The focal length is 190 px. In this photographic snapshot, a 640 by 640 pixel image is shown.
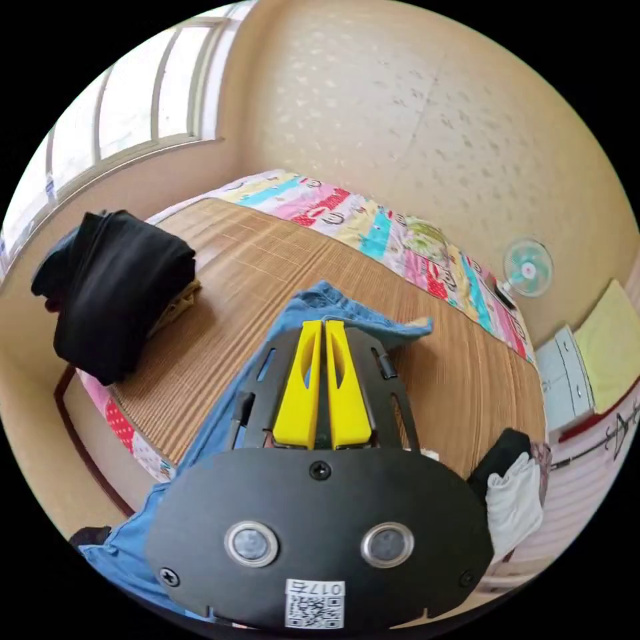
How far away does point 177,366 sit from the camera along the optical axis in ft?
1.25

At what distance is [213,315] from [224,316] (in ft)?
0.11

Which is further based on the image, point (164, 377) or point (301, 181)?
point (301, 181)

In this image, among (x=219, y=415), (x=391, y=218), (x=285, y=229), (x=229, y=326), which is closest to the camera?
(x=219, y=415)

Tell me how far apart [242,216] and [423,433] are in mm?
1159

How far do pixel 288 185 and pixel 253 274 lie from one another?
1104mm

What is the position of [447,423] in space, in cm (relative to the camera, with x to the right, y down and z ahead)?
(40.4, 30.1, 45.4)

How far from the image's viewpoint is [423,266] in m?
0.93

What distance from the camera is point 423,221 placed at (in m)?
1.18

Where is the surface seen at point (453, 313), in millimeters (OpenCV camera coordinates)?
(639, -63, 751)

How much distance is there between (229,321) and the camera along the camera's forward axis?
0.49m

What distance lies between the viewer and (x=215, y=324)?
473 mm

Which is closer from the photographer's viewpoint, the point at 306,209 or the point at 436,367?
the point at 436,367

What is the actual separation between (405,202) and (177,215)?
5.352ft

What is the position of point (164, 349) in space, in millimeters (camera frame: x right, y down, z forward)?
(-408, 62, 394)

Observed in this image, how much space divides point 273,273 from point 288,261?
87 mm

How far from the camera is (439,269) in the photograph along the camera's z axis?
962mm

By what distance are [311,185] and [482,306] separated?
1551mm

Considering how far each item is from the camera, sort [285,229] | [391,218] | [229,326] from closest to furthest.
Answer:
[229,326], [285,229], [391,218]

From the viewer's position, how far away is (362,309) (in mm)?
571

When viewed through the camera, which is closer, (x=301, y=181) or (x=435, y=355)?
(x=435, y=355)

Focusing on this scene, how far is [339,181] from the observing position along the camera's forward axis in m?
1.34

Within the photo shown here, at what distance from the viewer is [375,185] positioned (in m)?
1.26
